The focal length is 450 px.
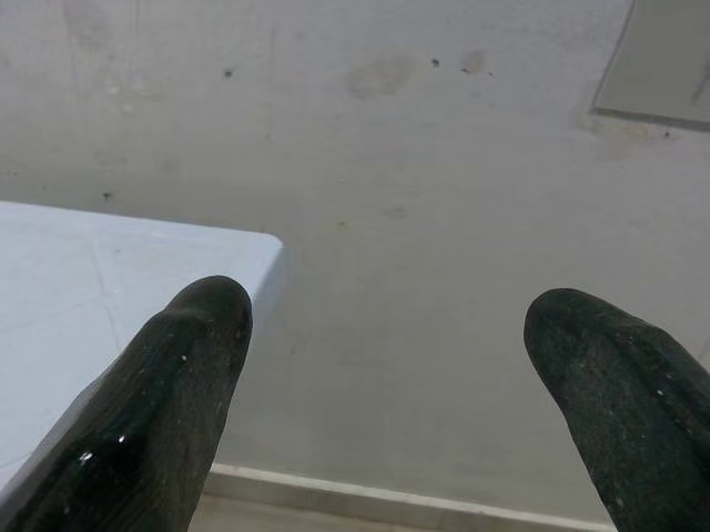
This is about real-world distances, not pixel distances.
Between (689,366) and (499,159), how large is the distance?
1.781 feet

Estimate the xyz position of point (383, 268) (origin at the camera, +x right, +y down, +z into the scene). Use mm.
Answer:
(36, 1, 663)

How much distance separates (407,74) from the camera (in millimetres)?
535

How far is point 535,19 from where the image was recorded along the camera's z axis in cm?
49.5

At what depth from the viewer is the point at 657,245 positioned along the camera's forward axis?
609 mm

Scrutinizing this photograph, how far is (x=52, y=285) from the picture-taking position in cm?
35.9

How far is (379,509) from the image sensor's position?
931mm

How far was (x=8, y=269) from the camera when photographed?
1.228 feet

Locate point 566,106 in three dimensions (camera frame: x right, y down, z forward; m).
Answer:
(0.248, -0.193, 0.535)

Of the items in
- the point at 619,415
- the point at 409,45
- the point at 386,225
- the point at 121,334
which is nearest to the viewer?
the point at 619,415

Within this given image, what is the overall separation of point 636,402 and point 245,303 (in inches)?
2.98

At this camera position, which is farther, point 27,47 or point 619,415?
point 27,47

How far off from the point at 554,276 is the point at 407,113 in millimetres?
312

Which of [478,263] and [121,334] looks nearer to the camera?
[121,334]

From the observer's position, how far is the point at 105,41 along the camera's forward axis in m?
0.55

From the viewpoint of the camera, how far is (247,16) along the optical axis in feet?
1.71

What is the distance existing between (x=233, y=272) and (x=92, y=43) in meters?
0.40

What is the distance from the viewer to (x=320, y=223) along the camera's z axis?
0.64 meters

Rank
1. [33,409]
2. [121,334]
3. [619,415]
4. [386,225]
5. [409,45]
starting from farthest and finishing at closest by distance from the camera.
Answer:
[386,225]
[409,45]
[121,334]
[33,409]
[619,415]

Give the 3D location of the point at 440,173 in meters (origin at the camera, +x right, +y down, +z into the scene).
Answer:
(0.108, -0.124, 0.589)

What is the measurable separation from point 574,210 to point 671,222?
0.421 feet

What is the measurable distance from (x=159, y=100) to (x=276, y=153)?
0.540 ft

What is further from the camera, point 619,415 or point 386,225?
point 386,225
